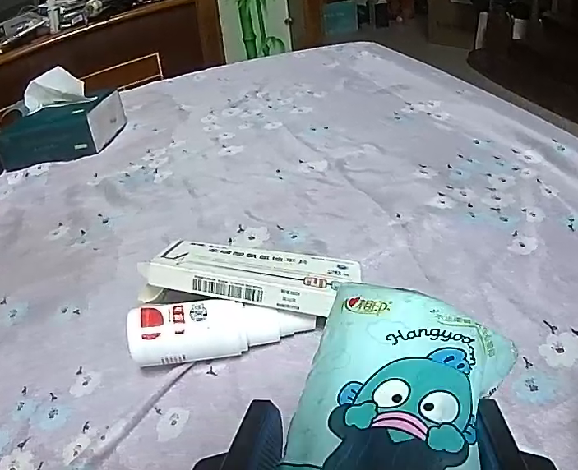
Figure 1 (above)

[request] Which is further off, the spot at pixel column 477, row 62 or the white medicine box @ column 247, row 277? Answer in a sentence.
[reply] Of the spot at pixel column 477, row 62 and the white medicine box @ column 247, row 277, the one sitting further away is the spot at pixel column 477, row 62.
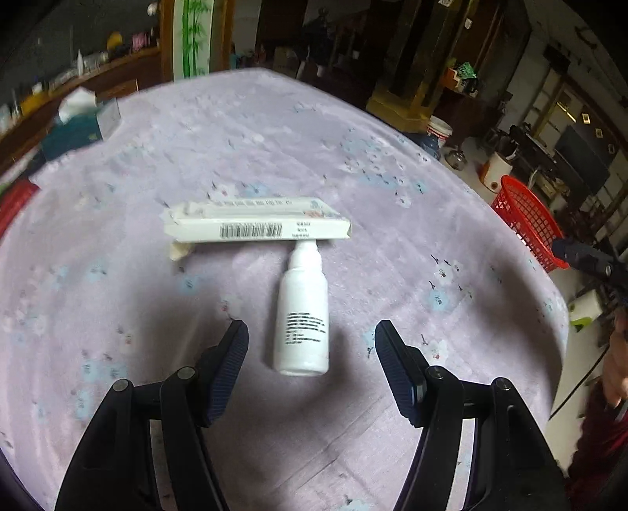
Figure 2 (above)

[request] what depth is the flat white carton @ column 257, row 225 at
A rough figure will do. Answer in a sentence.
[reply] The z-distance from the camera to the flat white carton @ column 257, row 225 is 0.14 m.
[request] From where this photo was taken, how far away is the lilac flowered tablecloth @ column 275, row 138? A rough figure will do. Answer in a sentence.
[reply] The scene depth at the lilac flowered tablecloth @ column 275, row 138 is 0.27 m.
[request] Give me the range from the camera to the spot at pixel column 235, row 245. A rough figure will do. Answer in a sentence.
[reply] The distance from the camera to the spot at pixel column 235, row 245 is 0.17 m.
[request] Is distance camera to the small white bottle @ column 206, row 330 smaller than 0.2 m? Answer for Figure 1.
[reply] nope
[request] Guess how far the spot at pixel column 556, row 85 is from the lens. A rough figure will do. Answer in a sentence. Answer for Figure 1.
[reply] The spot at pixel column 556, row 85 lies at roughly 2.32 m from the camera.
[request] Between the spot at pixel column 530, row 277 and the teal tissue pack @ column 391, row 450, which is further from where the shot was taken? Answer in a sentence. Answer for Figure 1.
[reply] Of the teal tissue pack @ column 391, row 450 and the spot at pixel column 530, row 277, the camera is farther from the spot at pixel column 530, row 277.
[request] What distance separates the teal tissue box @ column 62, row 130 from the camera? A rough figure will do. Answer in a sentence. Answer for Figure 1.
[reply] The teal tissue box @ column 62, row 130 has a depth from the camera of 0.51 m.
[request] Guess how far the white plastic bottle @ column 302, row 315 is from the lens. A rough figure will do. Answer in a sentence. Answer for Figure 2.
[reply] The white plastic bottle @ column 302, row 315 has a depth from the camera of 0.12 m.
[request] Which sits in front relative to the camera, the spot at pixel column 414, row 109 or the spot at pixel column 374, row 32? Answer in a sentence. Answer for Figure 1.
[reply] Out of the spot at pixel column 414, row 109 and the spot at pixel column 374, row 32, closest to the camera is the spot at pixel column 414, row 109.
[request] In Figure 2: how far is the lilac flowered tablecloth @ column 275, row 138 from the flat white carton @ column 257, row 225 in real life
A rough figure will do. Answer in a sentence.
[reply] A straight line from the flat white carton @ column 257, row 225 to the lilac flowered tablecloth @ column 275, row 138 would be 0.18 m long.
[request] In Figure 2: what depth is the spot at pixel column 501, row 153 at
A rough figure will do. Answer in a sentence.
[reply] Relative to the camera, the spot at pixel column 501, row 153 sits at a depth of 2.59 m.
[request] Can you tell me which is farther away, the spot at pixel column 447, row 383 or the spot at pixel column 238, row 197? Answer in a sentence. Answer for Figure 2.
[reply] Measured from the camera, the farther of the spot at pixel column 447, row 383 and the spot at pixel column 238, row 197 is the spot at pixel column 238, row 197.
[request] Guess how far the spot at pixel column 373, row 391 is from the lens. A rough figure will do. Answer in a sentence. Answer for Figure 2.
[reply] The image puts the spot at pixel column 373, row 391 at a depth of 0.13 m.
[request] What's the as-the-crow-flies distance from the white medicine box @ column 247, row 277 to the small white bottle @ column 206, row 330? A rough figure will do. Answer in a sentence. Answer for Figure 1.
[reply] The real-world distance between the white medicine box @ column 247, row 277 and the small white bottle @ column 206, row 330 is approximately 0.03 m.
